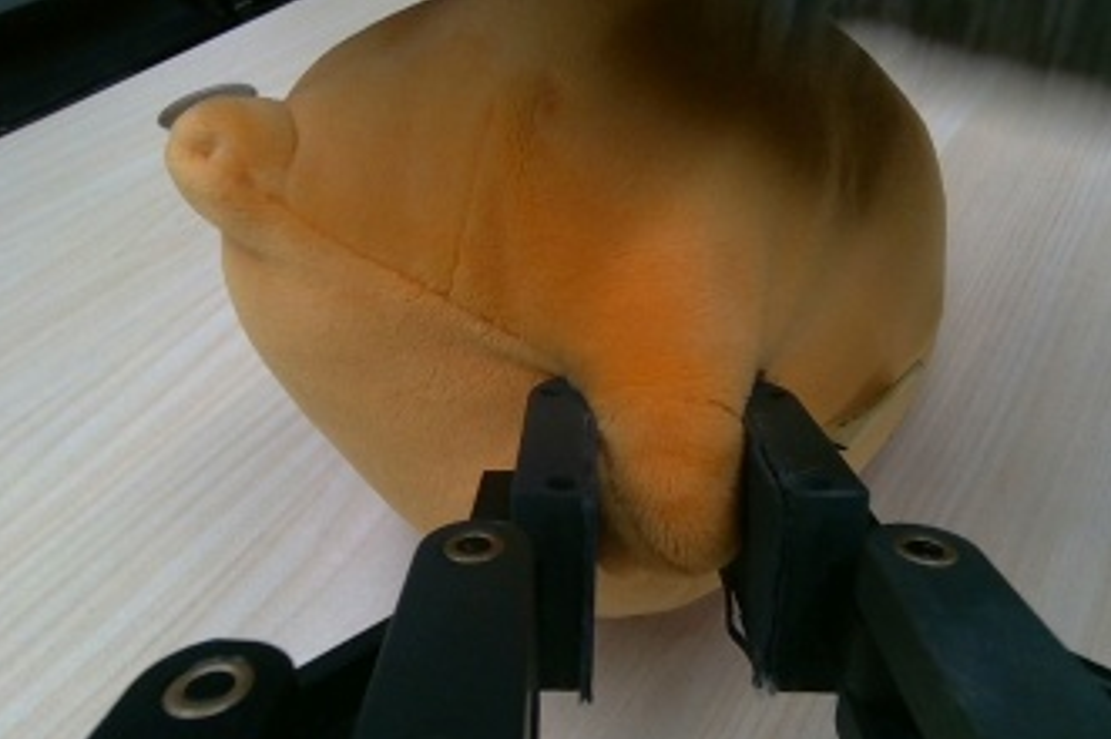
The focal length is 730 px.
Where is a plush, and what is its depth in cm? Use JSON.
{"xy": [595, 189], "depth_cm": 9.8}
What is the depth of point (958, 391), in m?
0.189
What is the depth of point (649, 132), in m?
0.112
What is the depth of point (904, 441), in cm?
18.0
